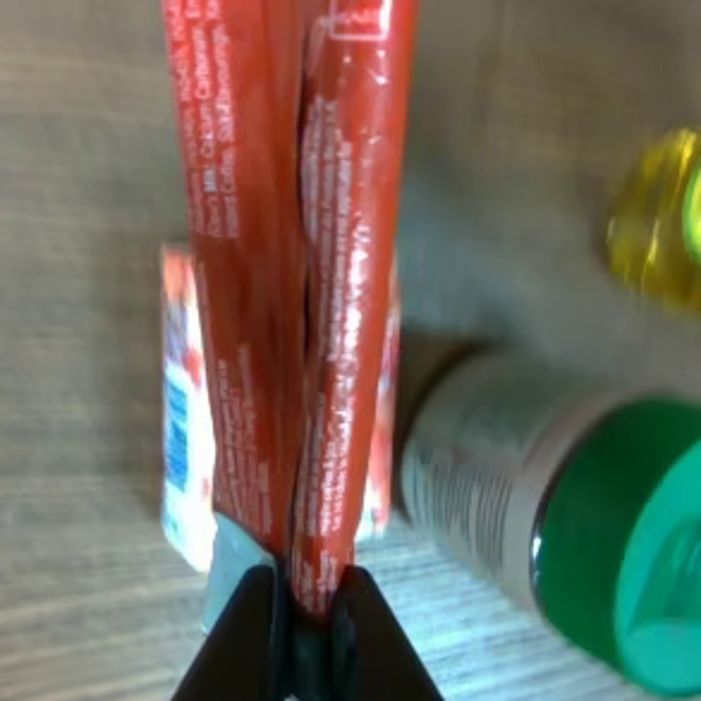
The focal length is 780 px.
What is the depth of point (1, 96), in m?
0.169
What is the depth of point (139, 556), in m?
0.200
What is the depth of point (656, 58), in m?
0.255
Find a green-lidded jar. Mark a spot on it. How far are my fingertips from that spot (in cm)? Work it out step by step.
Where the fingertips would meet: at (308, 603), depth ≈ 9.5 cm
Green-lidded jar: at (618, 498), depth ≈ 16.2 cm
Ahead = object depth − fingertip depth = 16.2 − 9.5 = 6.7 cm
Right of the fingertips ≈ 6.5 cm
Down from the fingertips ≈ 0.3 cm
Straight-line distance = √(ahead² + right² + down²) = √(6.7² + 6.5² + 0.3²) = 9.3 cm
